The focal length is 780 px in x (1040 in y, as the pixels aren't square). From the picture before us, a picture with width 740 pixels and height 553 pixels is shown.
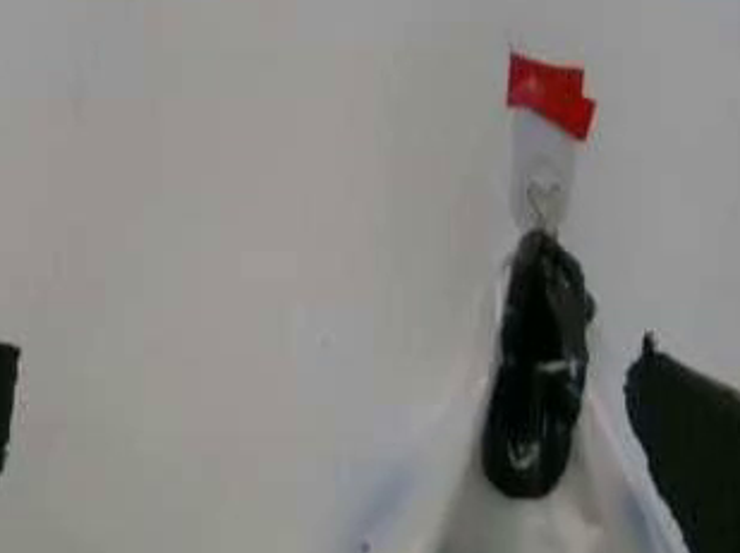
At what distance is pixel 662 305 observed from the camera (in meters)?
0.531

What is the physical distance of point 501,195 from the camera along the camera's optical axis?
0.500 meters

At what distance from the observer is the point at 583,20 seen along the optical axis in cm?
51.8

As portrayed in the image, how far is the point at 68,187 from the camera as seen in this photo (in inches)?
16.62

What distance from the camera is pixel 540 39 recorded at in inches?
20.06

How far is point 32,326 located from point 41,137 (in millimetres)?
79

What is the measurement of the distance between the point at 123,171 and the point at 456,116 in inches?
7.90

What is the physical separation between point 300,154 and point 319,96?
28 mm

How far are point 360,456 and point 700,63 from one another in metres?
0.289

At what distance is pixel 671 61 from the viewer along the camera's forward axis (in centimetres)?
53.6

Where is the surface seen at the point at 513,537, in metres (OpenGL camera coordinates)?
(0.089, -0.122, -0.494)

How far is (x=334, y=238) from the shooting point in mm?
468

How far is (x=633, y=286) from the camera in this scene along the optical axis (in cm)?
52.5

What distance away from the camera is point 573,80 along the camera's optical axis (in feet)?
1.692

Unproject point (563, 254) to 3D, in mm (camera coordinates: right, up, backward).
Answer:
(115, 8, -497)

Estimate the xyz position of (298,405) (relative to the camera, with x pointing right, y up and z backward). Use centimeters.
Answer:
(-4.2, -5.8, -45.9)

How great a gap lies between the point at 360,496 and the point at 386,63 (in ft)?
0.639

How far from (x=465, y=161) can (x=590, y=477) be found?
162 mm
